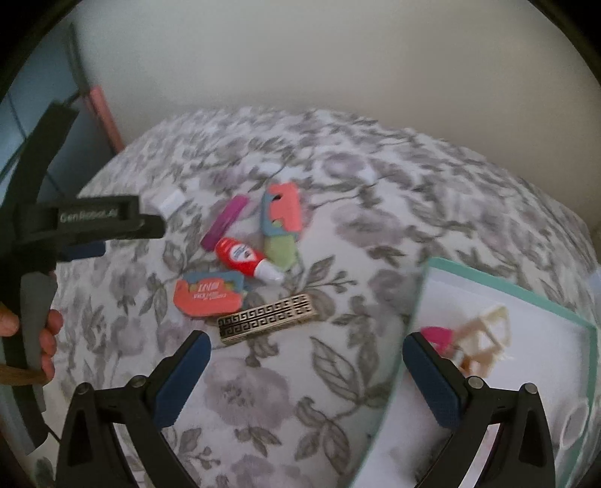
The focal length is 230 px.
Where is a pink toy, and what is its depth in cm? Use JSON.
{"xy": [438, 336], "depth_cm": 12.9}
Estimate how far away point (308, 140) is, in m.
0.337
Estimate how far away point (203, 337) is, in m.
0.097
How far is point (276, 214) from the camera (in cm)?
22.7
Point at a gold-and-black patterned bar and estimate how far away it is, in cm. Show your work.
Location: (269, 317)
Opposite edges: (262, 305), (269, 330)
Span in pixels = √((269 − 262)² + (330 − 305)²) = 26 px
Physical span ≈ 2.0 cm
Depth = focal length × physical span ÷ span in pixels = 230 × 2.0 ÷ 26 = 17.7 cm
